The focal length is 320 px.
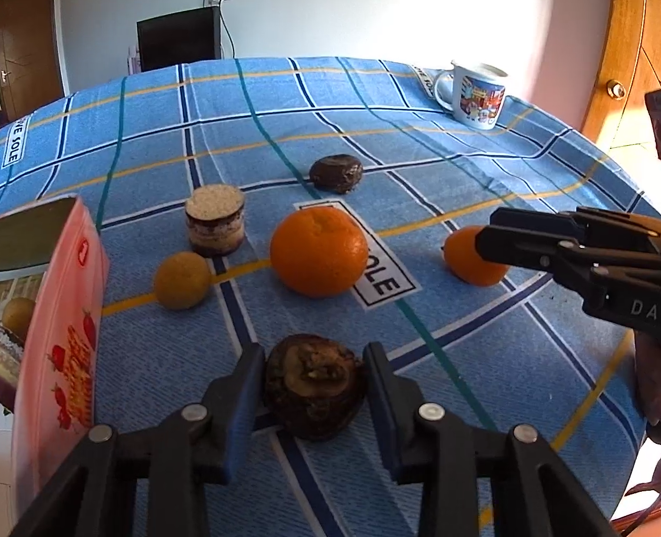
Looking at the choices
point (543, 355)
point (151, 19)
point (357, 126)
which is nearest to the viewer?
point (543, 355)

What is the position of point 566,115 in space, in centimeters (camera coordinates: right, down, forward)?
(82.3, -52.3, 79.5)

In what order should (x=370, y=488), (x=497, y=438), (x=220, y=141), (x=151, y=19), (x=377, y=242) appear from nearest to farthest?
(x=497, y=438) → (x=370, y=488) → (x=377, y=242) → (x=220, y=141) → (x=151, y=19)

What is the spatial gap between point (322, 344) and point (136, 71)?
246.6cm

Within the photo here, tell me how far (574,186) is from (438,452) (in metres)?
0.430

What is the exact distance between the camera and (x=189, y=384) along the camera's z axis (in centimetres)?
11.7

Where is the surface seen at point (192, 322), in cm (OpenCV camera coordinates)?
(-6.4, 2.5, 14.0)

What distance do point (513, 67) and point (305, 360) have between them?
49.34 inches

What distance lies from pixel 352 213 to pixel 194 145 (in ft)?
0.589

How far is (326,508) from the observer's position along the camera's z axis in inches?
3.49

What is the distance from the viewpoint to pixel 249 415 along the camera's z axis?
8.8 cm

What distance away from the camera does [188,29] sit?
3.926ft

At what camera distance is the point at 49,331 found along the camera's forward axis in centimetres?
8.2

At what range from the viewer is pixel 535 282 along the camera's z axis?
0.186m

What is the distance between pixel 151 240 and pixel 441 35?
1.247m

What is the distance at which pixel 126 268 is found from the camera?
15.8 centimetres

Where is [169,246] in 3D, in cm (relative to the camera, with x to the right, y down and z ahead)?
(-9.5, -1.3, 17.4)

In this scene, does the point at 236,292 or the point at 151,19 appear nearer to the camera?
the point at 236,292

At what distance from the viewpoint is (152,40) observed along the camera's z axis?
134.1cm

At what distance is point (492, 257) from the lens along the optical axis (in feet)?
0.487

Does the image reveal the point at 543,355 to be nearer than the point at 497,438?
No

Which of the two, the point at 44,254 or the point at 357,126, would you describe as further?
the point at 357,126

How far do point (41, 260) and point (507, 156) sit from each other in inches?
19.21
